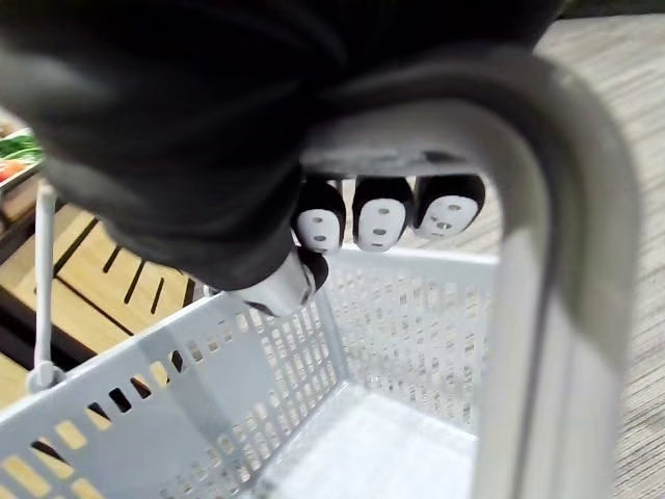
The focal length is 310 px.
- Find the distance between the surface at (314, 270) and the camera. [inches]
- Its depth is about 4.6 inches.
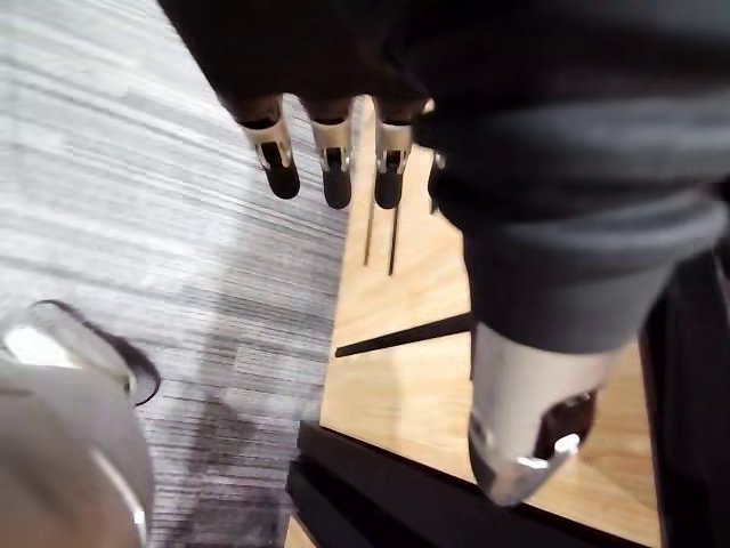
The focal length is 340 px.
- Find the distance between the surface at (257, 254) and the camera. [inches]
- Its depth is about 26.2 inches.
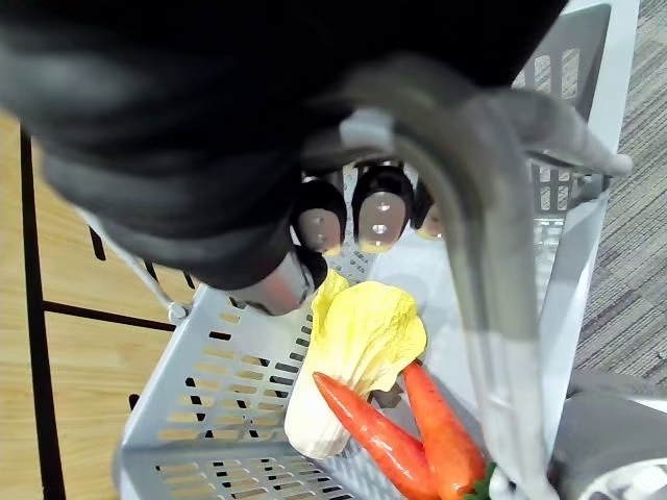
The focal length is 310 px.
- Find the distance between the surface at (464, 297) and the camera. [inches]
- Its depth is about 2.5 inches.
